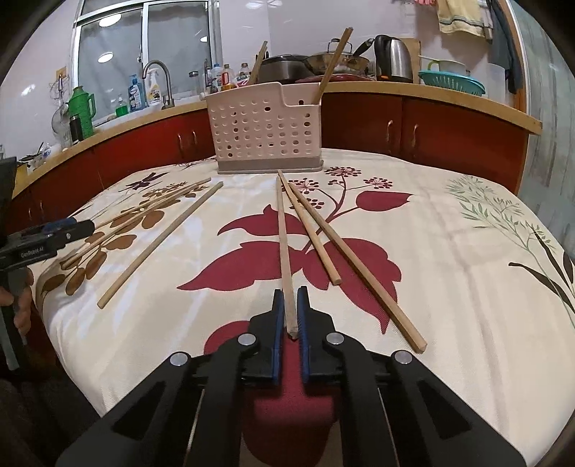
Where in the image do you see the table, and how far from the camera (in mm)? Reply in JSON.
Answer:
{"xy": [449, 252], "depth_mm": 153}

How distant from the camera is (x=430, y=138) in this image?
46.7cm

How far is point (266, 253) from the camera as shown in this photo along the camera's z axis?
17.3cm

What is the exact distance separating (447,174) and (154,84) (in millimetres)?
1591

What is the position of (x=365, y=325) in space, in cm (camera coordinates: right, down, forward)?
(4.3, 4.7, 11.3)

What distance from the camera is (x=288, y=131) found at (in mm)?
299

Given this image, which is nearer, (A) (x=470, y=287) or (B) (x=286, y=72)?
(A) (x=470, y=287)

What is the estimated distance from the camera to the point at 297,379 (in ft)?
0.300

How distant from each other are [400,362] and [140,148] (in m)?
0.949

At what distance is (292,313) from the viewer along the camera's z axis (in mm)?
124

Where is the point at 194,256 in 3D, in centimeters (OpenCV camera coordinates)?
(-8.1, 1.2, 17.7)

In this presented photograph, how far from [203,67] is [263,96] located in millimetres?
1424

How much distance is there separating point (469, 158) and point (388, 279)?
21.54 inches

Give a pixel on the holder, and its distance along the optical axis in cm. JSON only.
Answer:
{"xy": [266, 133], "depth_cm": 30.6}

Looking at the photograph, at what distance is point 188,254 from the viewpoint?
0.592 ft

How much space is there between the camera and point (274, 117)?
288 mm

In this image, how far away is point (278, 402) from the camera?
0.081m

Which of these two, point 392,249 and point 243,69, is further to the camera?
point 243,69

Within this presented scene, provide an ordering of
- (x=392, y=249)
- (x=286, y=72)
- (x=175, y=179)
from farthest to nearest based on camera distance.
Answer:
(x=286, y=72)
(x=175, y=179)
(x=392, y=249)
